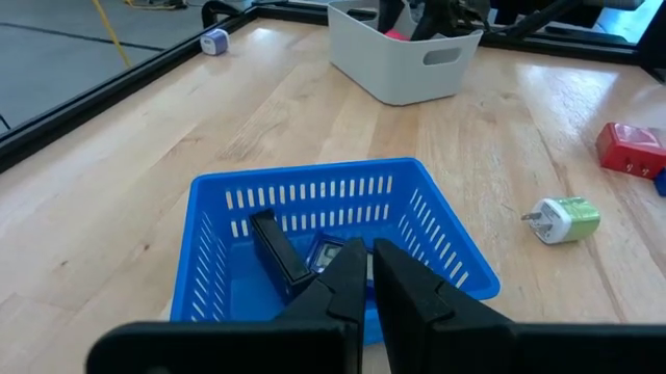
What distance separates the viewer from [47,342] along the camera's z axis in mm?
189

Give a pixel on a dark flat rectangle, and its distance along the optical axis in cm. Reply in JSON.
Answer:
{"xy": [276, 249], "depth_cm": 20.4}

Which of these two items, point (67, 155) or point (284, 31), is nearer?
point (67, 155)

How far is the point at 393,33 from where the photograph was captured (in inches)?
18.44

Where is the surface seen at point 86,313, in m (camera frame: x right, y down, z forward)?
(-0.152, 0.075, 0.203)

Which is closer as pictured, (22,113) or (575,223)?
(575,223)

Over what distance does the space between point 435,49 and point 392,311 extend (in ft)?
1.229

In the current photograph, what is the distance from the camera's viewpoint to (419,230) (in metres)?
0.231

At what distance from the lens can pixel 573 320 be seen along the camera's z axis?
0.713 ft

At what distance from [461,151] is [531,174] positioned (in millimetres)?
71

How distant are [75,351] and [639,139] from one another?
50.1 centimetres

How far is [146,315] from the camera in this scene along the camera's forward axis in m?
0.205

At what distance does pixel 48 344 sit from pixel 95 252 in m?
0.065

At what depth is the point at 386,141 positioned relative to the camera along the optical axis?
366mm

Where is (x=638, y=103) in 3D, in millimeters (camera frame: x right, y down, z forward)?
(433, -125, 477)

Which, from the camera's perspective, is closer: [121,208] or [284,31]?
[121,208]

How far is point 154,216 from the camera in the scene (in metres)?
0.266

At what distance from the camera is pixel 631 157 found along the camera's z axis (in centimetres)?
33.3
